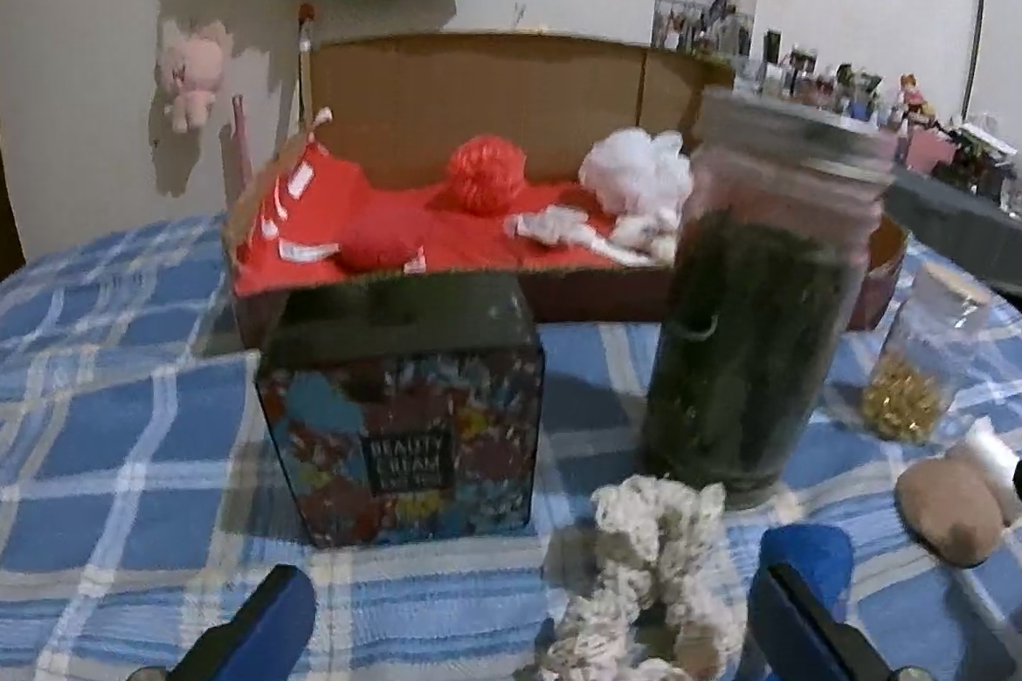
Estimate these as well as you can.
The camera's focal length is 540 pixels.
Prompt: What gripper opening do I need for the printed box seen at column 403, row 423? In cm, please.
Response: approximately 7 cm

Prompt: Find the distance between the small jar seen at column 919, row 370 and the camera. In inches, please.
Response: approximately 7 in

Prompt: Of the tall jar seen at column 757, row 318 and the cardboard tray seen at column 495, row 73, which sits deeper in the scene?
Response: the cardboard tray

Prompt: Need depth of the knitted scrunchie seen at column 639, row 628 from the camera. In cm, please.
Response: approximately 14 cm

